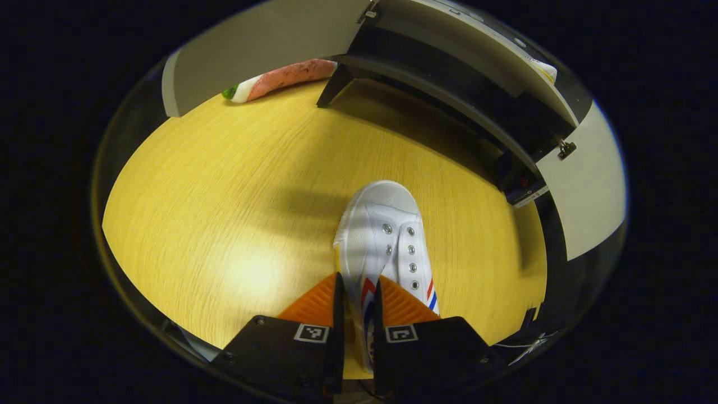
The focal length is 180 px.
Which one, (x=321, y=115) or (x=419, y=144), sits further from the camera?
(x=419, y=144)

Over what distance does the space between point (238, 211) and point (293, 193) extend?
0.06 meters

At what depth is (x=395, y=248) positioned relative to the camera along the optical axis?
153 mm

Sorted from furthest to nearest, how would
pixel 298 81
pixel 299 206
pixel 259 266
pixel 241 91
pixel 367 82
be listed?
pixel 367 82
pixel 298 81
pixel 241 91
pixel 299 206
pixel 259 266

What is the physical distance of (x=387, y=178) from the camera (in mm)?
234

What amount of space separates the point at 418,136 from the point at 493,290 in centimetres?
35.1

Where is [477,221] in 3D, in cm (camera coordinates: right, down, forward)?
(19.7, 3.2, 25.3)

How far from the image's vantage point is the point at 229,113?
0.702ft

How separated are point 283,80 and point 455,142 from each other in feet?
1.38

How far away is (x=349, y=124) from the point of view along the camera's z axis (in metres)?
0.27

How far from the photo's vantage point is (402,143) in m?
0.29

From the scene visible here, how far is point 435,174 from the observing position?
0.896 feet

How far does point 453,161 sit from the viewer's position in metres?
0.32

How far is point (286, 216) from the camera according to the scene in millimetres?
169

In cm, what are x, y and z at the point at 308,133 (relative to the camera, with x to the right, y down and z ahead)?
(-7.5, -11.6, 23.4)

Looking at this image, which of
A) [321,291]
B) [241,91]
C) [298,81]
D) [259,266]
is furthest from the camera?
[298,81]

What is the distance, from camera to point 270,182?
0.18m

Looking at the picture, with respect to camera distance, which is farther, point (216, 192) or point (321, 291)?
point (216, 192)

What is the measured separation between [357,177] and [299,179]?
7.0cm

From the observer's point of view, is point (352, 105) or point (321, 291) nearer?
point (321, 291)

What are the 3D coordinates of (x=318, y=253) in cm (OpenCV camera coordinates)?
(-4.0, 5.3, 16.1)

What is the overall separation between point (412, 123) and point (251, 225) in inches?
14.43

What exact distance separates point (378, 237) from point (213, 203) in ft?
0.58
